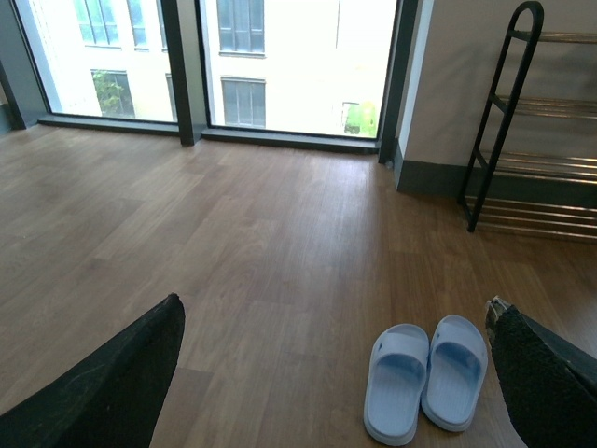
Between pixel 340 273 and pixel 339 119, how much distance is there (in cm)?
100.1

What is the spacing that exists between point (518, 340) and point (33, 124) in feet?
7.293

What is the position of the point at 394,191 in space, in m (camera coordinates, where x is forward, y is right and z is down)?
(1.248, 0.323, -0.123)

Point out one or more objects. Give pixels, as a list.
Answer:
- windows (281,66)

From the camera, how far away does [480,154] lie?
1100 mm

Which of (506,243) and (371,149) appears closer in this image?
(506,243)

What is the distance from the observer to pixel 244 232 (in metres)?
1.037

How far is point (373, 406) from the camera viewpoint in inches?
23.04

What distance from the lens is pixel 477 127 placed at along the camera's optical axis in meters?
1.133

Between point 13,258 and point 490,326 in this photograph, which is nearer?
point 490,326

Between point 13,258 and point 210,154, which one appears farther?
point 210,154

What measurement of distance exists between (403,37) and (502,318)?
1.362 m

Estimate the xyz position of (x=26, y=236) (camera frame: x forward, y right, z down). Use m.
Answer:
(1.010, -0.743, 0.022)

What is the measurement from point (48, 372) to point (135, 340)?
0.742 metres

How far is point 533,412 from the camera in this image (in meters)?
0.081

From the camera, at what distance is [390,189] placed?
1.255m

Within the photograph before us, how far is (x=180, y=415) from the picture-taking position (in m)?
0.595

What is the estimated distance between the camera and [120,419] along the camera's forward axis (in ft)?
0.236
